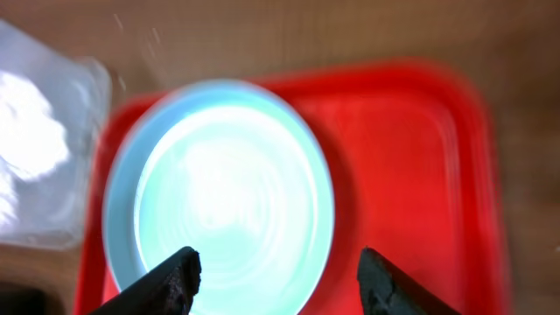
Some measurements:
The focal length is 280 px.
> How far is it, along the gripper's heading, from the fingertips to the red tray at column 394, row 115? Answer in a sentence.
The fingertips would draw level with the red tray at column 394, row 115 after a forward move of 10.9 cm.
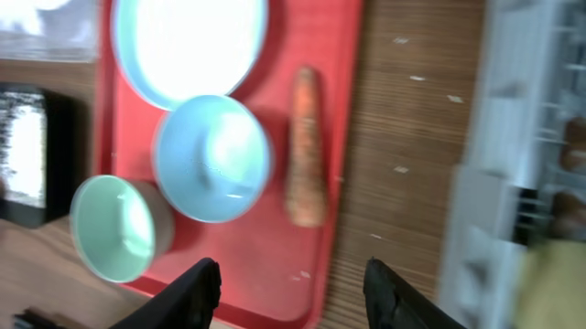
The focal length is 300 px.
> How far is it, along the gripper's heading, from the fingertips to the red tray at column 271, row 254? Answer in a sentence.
The fingertips would draw level with the red tray at column 271, row 254 after a forward move of 17.0 cm.
